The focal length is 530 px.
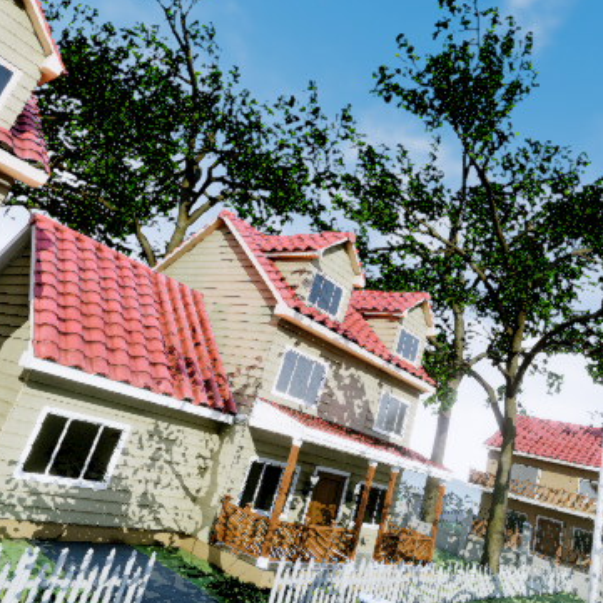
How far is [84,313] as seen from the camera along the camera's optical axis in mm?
13076

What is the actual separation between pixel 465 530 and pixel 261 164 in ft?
73.6

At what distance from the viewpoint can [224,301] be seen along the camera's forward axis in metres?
17.0

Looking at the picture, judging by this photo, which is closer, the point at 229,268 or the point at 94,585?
the point at 94,585

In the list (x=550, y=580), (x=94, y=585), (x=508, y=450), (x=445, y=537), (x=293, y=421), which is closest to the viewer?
(x=94, y=585)

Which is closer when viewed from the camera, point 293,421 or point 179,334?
point 293,421

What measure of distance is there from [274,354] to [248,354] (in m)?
0.81

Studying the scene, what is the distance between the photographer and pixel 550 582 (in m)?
21.7

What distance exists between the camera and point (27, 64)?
10339 mm

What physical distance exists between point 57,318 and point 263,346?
502 cm

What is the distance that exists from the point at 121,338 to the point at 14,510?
3821 mm

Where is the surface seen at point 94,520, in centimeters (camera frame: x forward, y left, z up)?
(1272, 430, -465)

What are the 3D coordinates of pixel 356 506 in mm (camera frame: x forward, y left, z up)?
(17889, -1947, -6640)

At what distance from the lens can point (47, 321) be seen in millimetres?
11908

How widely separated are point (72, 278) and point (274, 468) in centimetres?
712

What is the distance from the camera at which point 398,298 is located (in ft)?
66.1

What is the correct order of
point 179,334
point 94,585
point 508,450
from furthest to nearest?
point 508,450 > point 179,334 > point 94,585

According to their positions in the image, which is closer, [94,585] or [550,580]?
[94,585]

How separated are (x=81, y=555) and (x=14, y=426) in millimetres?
2829

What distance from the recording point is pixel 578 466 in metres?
33.6

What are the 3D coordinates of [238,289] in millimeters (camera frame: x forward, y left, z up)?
(16795, 1792, 405)

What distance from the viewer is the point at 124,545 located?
1312 cm

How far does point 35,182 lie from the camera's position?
1022 cm
